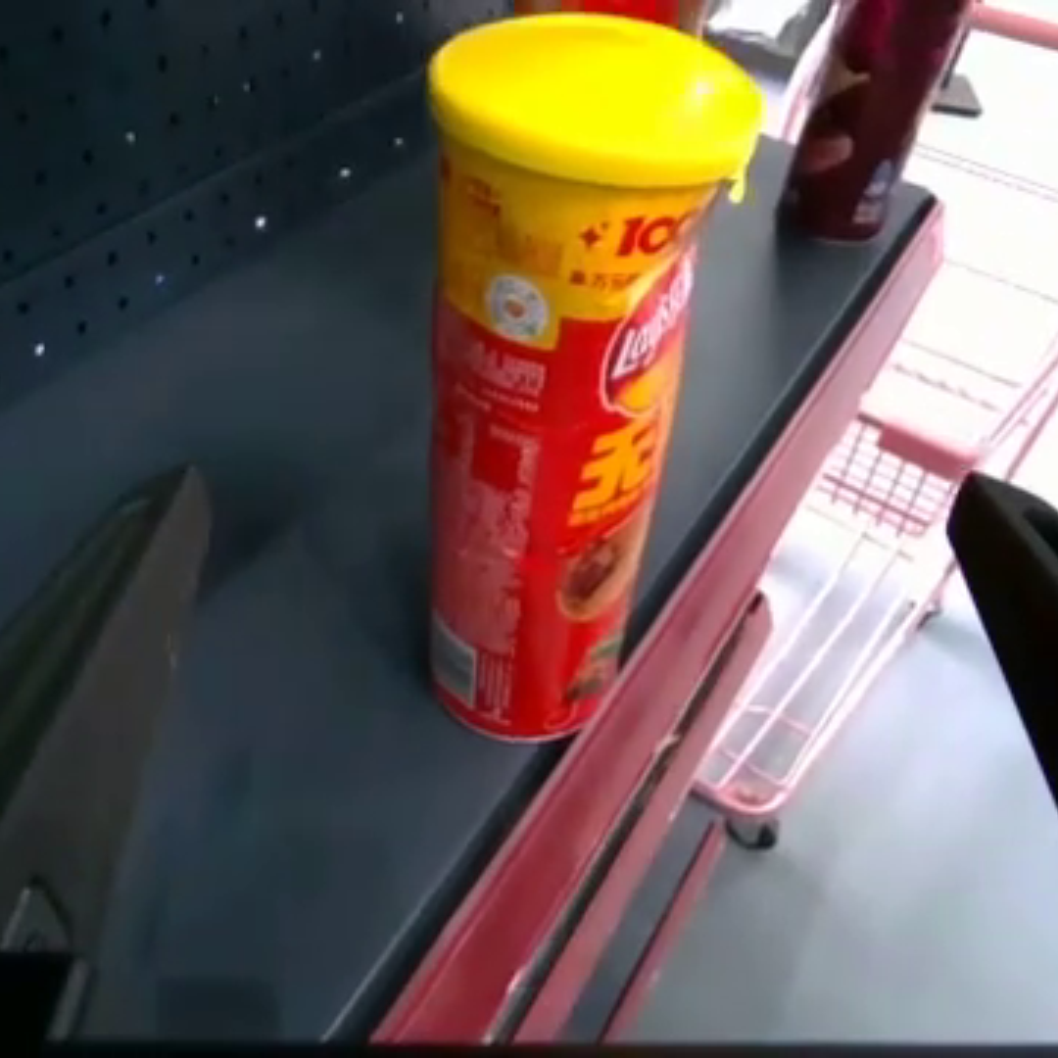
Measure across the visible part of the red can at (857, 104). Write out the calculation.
True size ≈ 6.1 cm
Endpoints: (814, 86), (914, 128)
Size in the image = √((914 - 814)² + (128 - 86)²) = 108 px
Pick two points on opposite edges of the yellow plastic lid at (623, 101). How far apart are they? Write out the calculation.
True size ≈ 7.1 cm
Endpoints: (429, 82), (759, 115)
Size in the image = √((759 - 429)² + (115 - 82)²) = 332 px
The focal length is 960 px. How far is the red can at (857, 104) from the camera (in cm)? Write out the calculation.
Depth = focal length × true size / size in the image = 960 × 6.1 / 108 = 54.2 cm
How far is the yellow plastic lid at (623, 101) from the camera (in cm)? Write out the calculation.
Depth = focal length × true size / size in the image = 960 × 7.1 / 332 = 20.5 cm
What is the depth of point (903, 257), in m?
0.586
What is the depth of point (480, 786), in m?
0.320
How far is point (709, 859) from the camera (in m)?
1.251
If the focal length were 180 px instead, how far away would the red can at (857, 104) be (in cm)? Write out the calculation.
Depth = focal length × true size / size in the image = 180 × 6.1 / 108 = 10.2 cm
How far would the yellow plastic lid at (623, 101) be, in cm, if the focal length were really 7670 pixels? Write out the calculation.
Depth = focal length × true size / size in the image = 7670 × 7.1 / 332 = 164.0 cm
